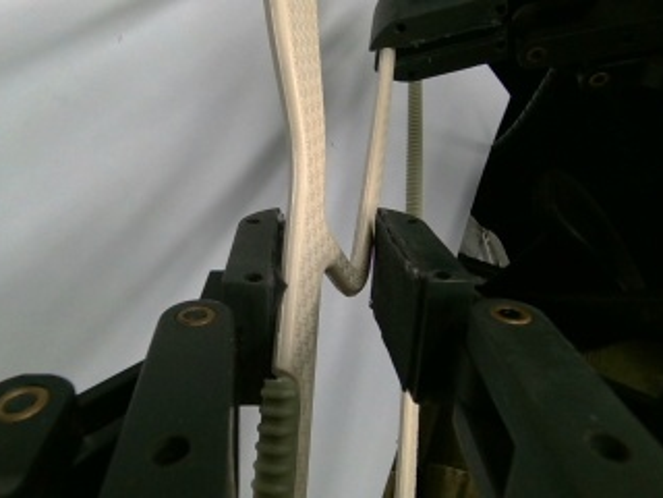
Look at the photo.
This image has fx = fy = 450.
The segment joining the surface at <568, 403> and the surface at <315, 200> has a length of 2.1 inches.
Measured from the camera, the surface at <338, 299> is 9.4 inches away.
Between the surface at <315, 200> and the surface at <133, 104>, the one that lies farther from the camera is the surface at <133, 104>.
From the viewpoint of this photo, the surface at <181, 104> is 8.2 inches away.
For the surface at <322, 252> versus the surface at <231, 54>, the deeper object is the surface at <231, 54>.
